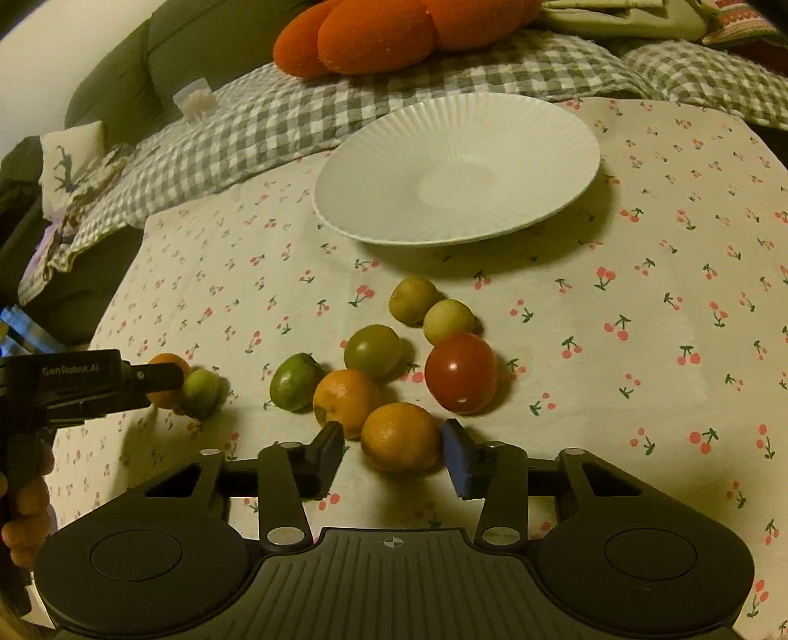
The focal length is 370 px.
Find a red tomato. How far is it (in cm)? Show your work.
Position in the image: (462, 372)
Edge pixels: (462, 328), (462, 414)
Apparent span = 414 - 328 = 86 px
Actual span: about 4.0 cm
Depth = focal length * actual span / apparent span = 370 * 4.0 / 86 = 17.2 cm
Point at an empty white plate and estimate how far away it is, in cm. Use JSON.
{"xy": [458, 168], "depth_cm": 27.9}
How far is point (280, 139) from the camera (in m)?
0.371
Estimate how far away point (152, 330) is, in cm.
30.8
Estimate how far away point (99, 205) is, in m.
0.569
